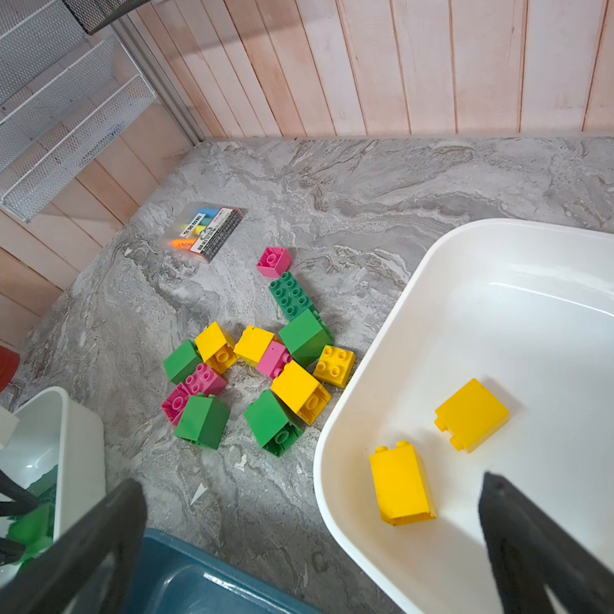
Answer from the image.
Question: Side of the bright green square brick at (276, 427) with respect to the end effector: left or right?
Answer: Should be left.

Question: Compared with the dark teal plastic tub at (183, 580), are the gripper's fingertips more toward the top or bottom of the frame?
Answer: The gripper's fingertips are nearer the top of the frame than the dark teal plastic tub at (183, 580).

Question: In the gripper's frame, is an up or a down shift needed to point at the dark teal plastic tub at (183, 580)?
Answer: Go down.

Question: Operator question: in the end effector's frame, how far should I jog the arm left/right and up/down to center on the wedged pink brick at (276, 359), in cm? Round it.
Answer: Move the gripper 3 centimeters left and 11 centimeters down.

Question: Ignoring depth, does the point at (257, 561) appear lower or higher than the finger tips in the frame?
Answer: In the frame, the point at (257, 561) appears lower than the finger tips.

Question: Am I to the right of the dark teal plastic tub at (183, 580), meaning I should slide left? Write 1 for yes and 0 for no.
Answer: 1

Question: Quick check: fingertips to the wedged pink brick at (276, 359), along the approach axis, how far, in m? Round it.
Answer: Roughly 0.21 meters.

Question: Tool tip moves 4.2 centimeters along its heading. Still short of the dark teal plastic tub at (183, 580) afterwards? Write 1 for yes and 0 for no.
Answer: 1

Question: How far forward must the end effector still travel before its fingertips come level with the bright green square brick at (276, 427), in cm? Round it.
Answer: 15 centimeters.

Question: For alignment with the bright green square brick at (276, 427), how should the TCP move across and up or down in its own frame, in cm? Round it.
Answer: You'd move 3 centimeters left and 13 centimeters down.

